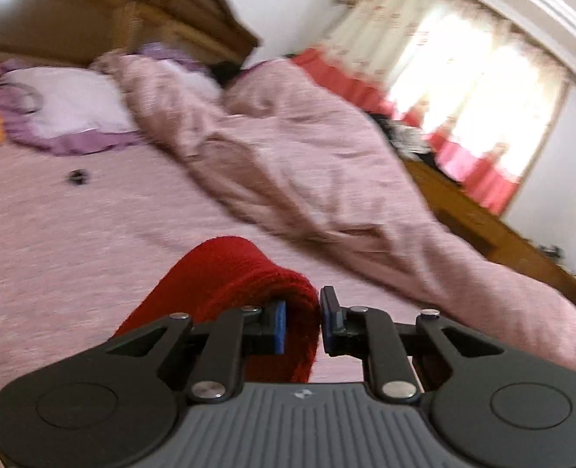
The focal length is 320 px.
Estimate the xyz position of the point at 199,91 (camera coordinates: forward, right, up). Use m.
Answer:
(1.218, -0.375, 0.587)

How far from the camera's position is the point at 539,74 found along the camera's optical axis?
77.03 inches

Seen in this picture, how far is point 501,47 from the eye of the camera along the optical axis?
6.663ft

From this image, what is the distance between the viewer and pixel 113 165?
55.2cm

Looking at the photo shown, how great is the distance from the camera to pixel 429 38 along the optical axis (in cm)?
222.7

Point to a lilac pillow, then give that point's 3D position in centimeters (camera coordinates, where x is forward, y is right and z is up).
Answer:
[68,108], at (53.9, -47.9, 26.2)

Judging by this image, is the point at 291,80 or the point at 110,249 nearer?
the point at 110,249

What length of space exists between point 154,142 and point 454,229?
2.215 metres

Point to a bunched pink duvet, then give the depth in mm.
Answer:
(305, 172), 707 mm

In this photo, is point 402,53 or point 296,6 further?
point 402,53

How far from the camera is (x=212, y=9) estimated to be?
4.310 ft

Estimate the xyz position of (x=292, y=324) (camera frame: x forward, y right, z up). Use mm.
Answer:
(138, 2, -40)

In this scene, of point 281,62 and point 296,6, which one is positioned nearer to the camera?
point 281,62

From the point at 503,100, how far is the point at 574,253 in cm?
149.8

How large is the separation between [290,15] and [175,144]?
1.971m

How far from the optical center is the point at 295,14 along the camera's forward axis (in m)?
2.101

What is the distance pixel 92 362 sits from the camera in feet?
0.211

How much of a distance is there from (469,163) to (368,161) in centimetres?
177.2

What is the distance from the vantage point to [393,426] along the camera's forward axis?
0.162 ft
